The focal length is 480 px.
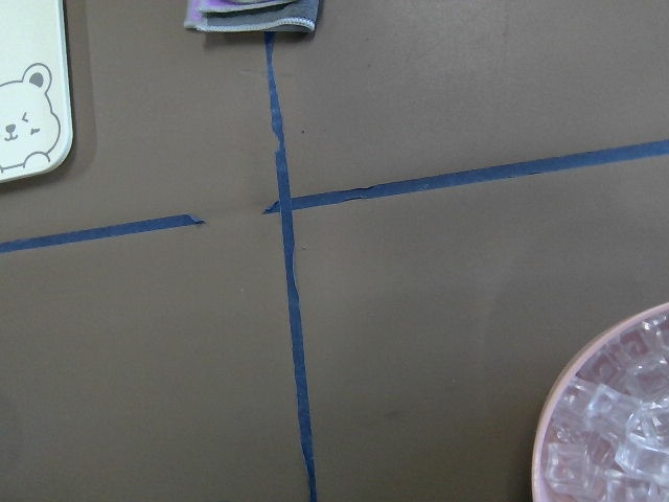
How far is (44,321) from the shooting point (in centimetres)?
44.4

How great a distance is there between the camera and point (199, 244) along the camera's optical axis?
41.2 cm

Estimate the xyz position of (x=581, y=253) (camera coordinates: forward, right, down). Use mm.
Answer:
(341, 174, 3)

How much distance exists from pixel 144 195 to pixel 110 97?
0.099 metres

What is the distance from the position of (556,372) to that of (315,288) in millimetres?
187

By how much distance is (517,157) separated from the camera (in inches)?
13.98

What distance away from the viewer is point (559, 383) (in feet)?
0.821

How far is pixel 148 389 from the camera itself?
416 millimetres

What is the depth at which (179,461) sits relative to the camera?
0.405m

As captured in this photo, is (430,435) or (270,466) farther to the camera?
(270,466)

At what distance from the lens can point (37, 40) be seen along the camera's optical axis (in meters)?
0.462

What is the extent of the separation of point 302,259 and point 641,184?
0.823 ft

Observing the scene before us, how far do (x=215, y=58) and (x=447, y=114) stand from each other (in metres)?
0.205

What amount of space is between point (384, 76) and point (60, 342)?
368 mm

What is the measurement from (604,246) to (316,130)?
0.232 meters

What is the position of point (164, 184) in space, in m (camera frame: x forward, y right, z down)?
(0.423, -0.150, -0.057)

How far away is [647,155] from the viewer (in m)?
0.335

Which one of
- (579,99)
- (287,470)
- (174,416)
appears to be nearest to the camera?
(579,99)

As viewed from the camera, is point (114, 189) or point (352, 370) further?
point (114, 189)

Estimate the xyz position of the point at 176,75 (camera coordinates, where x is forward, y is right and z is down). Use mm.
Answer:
(426, -141, -153)

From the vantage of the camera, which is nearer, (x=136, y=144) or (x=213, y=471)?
(x=213, y=471)

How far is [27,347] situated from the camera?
44.7 centimetres

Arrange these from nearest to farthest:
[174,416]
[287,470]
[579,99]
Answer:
[579,99] → [287,470] → [174,416]
